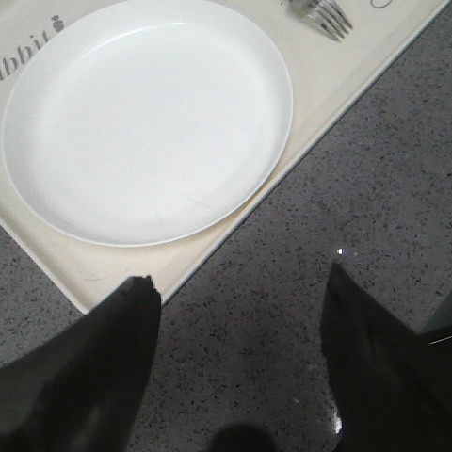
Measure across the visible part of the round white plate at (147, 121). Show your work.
Real size: about 18.1 cm
Edge pixels: (3, 122), (290, 122)
Apparent size = 290 - 3 = 287 px
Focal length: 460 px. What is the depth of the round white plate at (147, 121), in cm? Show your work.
Depth = focal length * real size / apparent size = 460 * 18.1 / 287 = 29.0 cm
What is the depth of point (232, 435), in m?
0.23
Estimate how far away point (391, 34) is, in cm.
31.9
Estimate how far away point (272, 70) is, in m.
0.30
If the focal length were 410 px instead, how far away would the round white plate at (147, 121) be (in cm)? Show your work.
Depth = focal length * real size / apparent size = 410 * 18.1 / 287 = 25.9 cm
